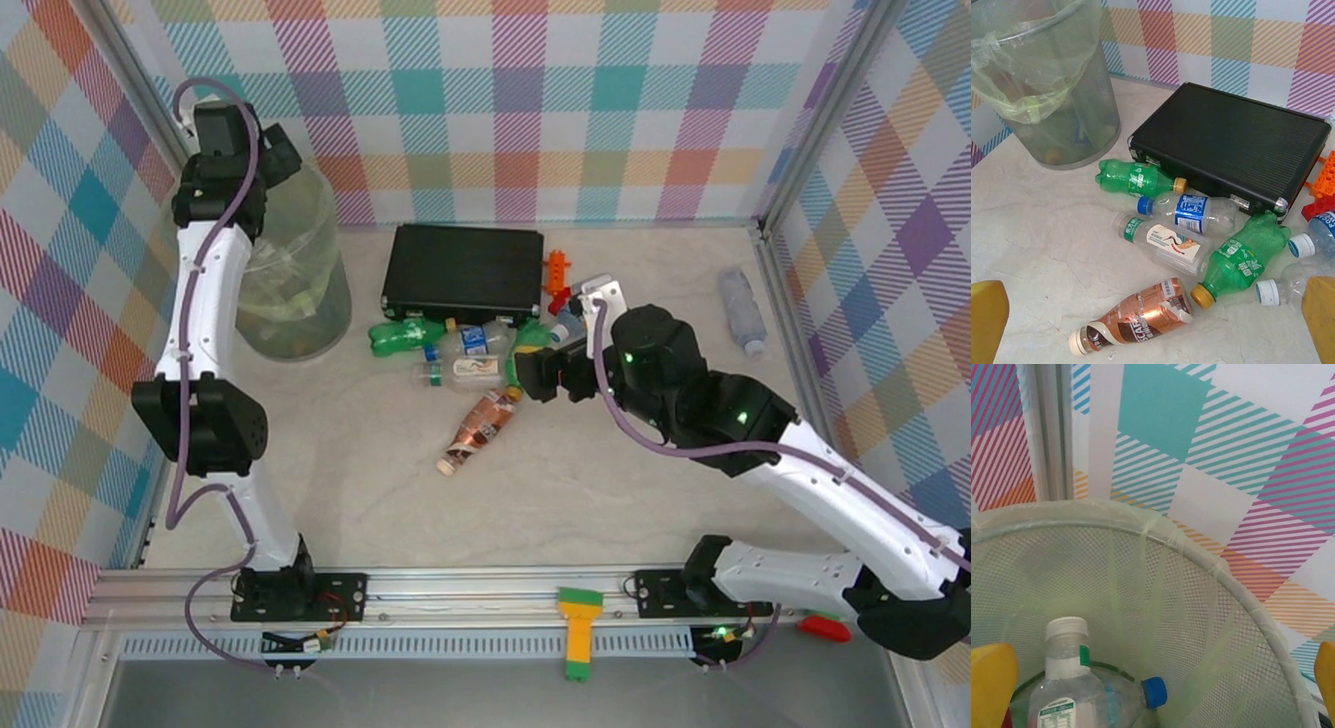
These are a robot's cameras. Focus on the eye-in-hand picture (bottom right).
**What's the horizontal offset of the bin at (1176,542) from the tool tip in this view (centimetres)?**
1 centimeter to the right

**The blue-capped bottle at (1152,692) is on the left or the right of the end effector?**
left

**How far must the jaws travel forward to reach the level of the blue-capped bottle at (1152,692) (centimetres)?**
16 centimeters

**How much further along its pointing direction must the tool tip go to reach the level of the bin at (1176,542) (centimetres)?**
13 centimeters

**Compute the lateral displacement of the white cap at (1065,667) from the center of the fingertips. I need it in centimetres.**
8 centimeters to the left

